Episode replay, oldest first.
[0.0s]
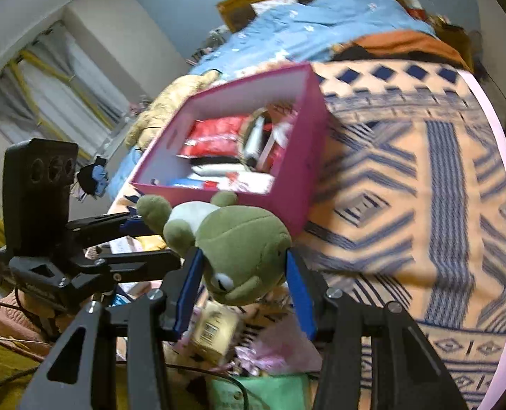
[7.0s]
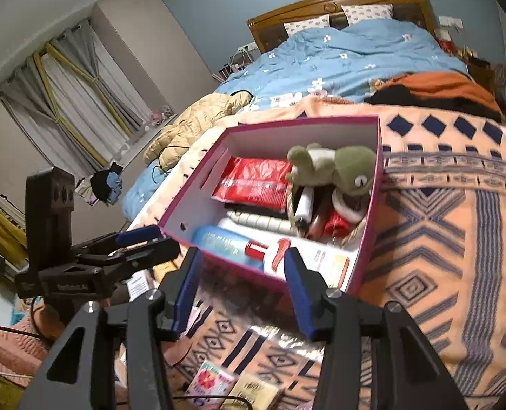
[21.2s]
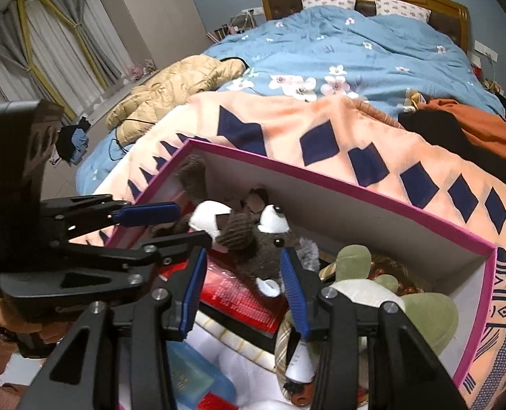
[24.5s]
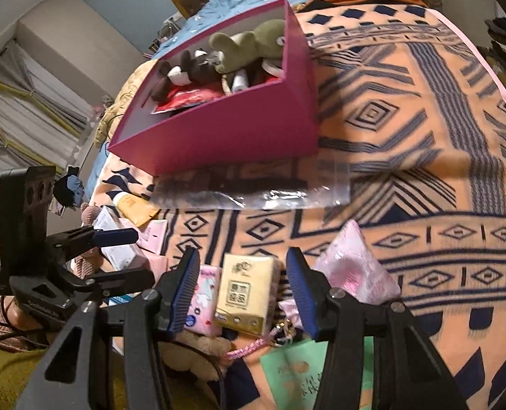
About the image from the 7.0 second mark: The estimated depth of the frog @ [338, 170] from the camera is 25 centimetres.
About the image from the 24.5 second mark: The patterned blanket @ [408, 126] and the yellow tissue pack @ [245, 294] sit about 25 centimetres from each other.
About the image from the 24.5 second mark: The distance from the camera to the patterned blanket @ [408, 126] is 18 centimetres.
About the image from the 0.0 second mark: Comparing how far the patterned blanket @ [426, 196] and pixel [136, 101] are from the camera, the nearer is the patterned blanket @ [426, 196].
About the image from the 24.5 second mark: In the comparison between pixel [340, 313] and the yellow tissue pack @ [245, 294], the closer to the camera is pixel [340, 313].
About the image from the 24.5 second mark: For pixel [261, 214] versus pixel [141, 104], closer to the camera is pixel [261, 214].
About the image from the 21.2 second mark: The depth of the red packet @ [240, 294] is 19 centimetres.
